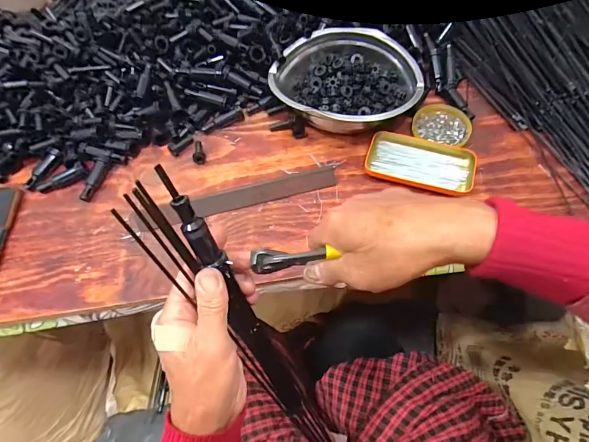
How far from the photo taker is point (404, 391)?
508 mm

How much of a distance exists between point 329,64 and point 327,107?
0.078 metres

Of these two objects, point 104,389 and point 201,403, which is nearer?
point 201,403

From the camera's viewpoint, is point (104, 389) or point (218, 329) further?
point (104, 389)

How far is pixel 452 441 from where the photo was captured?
1.481 feet

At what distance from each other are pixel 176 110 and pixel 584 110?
0.603m

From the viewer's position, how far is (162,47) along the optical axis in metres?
0.604

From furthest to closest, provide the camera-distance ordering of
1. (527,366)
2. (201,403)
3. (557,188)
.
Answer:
(527,366), (557,188), (201,403)

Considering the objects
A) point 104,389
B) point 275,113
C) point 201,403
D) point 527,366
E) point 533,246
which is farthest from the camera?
point 104,389

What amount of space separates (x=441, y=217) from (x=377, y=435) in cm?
41.1

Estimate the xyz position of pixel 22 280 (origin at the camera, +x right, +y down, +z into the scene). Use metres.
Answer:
(-0.334, 0.074, 0.479)

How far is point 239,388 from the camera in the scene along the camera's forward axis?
0.288 metres

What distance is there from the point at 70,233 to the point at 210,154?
214mm

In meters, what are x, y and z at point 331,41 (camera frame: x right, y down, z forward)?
(0.058, -0.270, 0.549)

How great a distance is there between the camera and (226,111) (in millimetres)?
586

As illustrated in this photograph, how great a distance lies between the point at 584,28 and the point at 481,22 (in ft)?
0.534

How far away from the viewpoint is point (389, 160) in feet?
1.699

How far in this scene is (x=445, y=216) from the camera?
20.8cm

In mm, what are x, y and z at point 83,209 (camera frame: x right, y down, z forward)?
(-289, -17, 529)

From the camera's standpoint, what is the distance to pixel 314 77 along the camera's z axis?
1.899 feet

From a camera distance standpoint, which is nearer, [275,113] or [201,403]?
[201,403]

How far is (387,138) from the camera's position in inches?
20.74

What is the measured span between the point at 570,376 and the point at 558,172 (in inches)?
16.31
